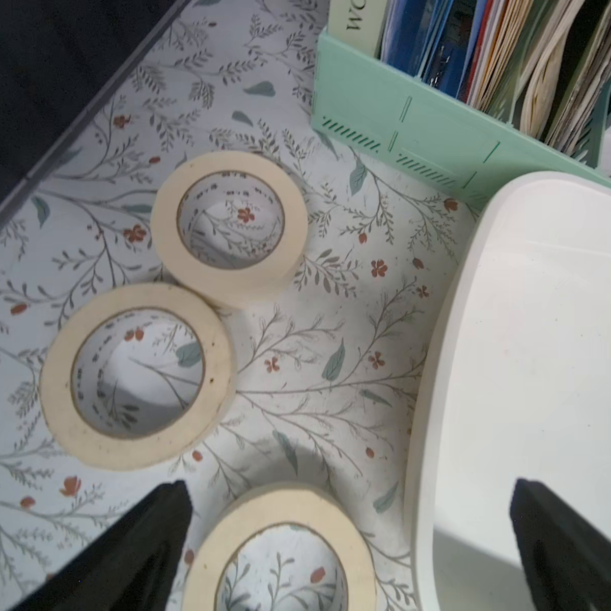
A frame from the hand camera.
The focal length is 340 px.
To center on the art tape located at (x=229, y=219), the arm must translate left.
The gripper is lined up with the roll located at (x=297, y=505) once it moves thirty-one millimetres left and one hundred sixteen millimetres down.
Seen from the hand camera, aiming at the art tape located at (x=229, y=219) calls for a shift up.
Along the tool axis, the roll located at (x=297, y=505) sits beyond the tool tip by seventy-seven millimetres.
